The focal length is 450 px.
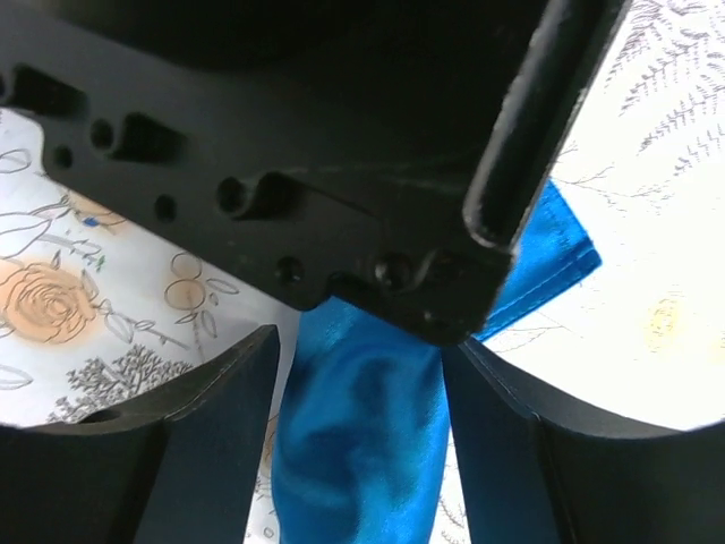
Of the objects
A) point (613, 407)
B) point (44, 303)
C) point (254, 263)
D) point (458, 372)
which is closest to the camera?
point (254, 263)

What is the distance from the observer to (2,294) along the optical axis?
0.453 feet

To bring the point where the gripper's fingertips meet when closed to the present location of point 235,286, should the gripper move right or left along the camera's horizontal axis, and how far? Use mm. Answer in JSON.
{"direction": "left", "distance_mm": 43}

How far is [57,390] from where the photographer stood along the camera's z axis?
0.15 m

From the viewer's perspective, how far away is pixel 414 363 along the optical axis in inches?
5.49

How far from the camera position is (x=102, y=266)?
14.3cm

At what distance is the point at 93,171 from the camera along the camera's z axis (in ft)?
0.20

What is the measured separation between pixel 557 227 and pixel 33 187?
0.17 metres

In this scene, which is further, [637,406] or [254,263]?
[637,406]

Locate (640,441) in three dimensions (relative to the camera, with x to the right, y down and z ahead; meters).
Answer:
(0.027, 0.016, 0.042)

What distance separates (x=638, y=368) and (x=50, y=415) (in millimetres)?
248

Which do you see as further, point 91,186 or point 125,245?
point 125,245

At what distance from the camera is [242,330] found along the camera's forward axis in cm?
16.0

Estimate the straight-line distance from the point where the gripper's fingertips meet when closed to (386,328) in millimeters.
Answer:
16

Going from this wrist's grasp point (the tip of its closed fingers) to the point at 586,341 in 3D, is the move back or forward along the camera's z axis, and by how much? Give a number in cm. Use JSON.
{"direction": "forward", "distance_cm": 5.0}

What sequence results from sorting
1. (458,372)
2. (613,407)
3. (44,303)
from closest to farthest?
1. (458,372)
2. (44,303)
3. (613,407)

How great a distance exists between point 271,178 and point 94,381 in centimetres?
14.1

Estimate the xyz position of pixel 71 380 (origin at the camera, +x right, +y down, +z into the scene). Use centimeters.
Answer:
(-10.0, 3.5, 15.1)

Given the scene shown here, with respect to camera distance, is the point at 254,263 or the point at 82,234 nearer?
the point at 254,263

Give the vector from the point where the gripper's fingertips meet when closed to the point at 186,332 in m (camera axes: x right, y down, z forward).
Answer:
(-0.060, 0.000, 0.006)

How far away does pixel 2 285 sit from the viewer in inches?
5.41

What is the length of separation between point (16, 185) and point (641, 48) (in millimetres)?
217

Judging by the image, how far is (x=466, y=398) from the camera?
0.11 metres

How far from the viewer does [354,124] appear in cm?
4.2

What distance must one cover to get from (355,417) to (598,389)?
0.436 ft

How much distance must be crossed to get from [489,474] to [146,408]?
0.222 ft

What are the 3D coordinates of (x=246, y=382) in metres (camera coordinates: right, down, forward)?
(-0.028, 0.025, 0.106)
